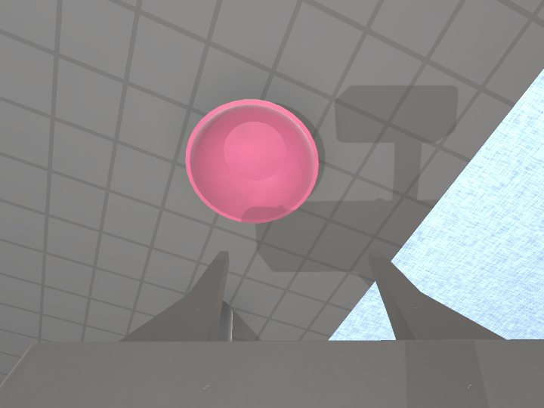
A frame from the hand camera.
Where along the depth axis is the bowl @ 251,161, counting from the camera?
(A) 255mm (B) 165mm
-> A
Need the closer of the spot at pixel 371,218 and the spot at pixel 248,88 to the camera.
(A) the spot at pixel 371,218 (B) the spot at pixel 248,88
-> B
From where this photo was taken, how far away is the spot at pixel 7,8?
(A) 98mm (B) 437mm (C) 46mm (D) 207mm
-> D
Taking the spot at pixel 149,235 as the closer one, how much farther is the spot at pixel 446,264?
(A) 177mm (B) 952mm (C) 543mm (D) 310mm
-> B
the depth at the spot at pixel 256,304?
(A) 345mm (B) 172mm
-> A
